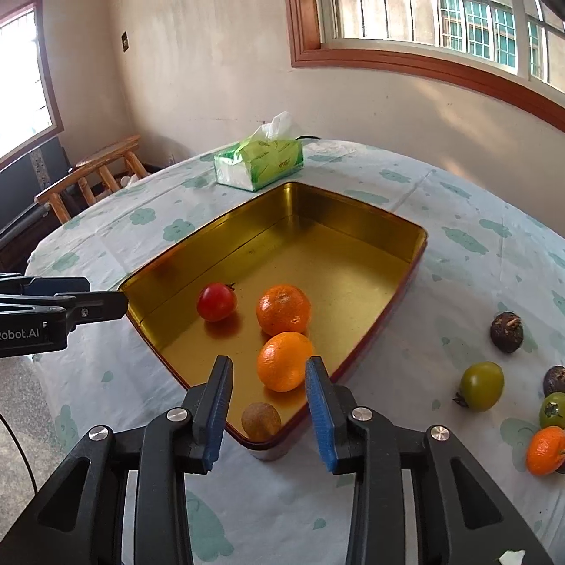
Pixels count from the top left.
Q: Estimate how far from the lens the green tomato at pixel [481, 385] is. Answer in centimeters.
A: 13.3 centimeters.
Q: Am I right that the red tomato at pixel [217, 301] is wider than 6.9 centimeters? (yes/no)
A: No.
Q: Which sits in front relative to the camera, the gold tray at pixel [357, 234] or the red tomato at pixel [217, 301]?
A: The red tomato.
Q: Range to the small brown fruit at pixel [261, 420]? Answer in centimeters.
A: 13.1 centimeters.
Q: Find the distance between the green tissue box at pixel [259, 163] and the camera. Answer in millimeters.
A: 373 millimeters.
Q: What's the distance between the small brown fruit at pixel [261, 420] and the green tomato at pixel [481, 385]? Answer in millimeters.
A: 151 millimeters.
